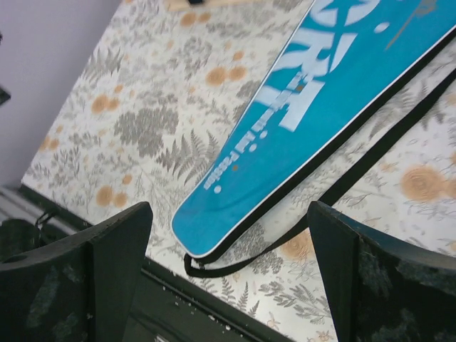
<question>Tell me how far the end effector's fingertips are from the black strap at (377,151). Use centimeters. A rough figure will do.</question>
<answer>30 cm</answer>
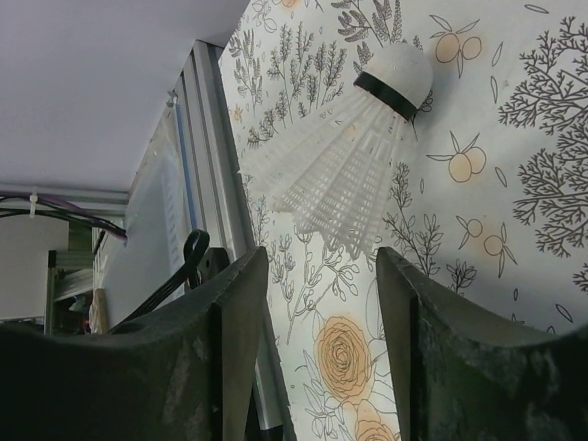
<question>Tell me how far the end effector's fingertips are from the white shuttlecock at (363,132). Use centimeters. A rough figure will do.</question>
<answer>5 cm</answer>
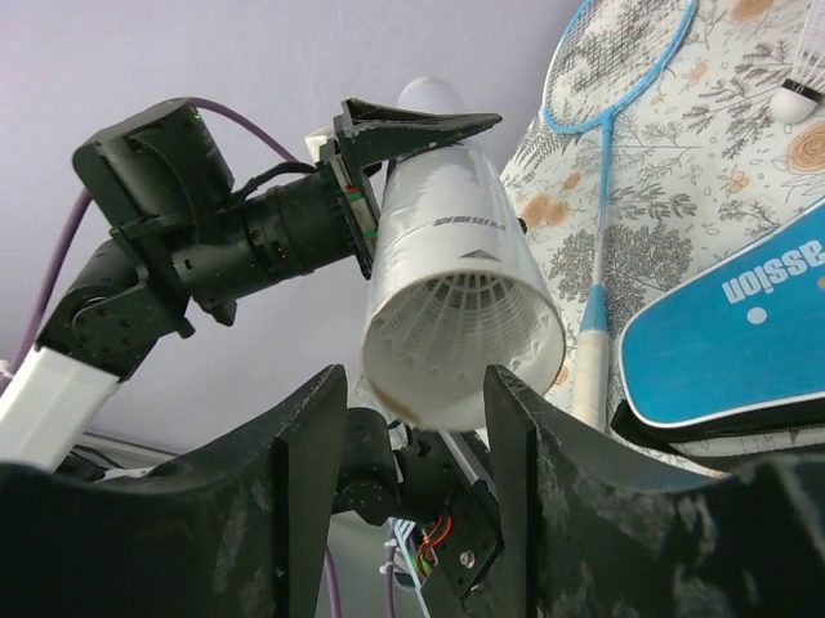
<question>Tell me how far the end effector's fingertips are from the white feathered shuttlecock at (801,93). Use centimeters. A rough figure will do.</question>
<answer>36 cm</answer>
